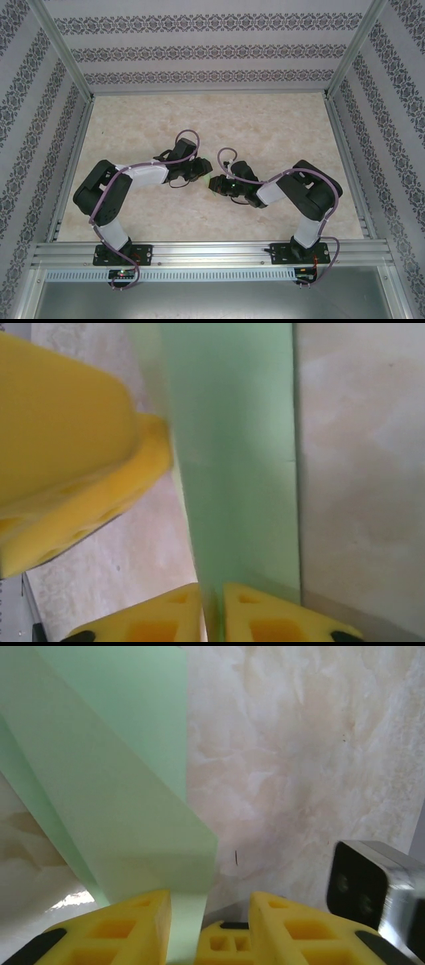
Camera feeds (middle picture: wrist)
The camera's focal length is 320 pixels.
In this picture, how far from the camera is the green paper located at (237, 442) (cm)? Round it. Just the number.
9
Tell me how far into the scene the point at (421, 328) sits, measured from the camera. Give it in cm. Round it. Just the number.
6
Could you estimate how far the point at (148, 635) is from the camera (cm)? Round it. Just the number.
7
Range to the point at (367, 334) (cm)? Round it. Just the number.
7
Please tell me the depth of the point at (137, 561) as seen from the camera. Give it in cm. Round it. Just the number.
17
I'd like the distance from the camera to the point at (181, 371). Give it in cm. Round it. Just the number.
10
How much distance separates the camera from the point at (38, 602) (cm)? Round it. Just the number.
43
